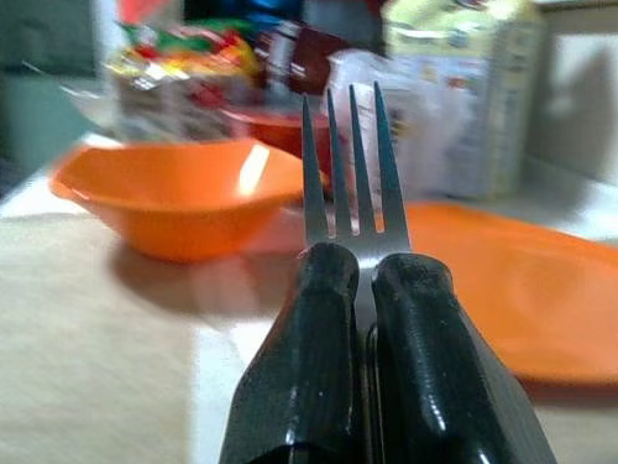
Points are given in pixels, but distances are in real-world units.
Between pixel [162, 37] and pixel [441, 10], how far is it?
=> ~328 mm
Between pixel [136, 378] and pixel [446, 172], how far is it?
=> ~386 mm
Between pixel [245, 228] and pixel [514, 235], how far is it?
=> ~214 mm
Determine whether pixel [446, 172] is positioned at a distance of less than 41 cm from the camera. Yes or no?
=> No.
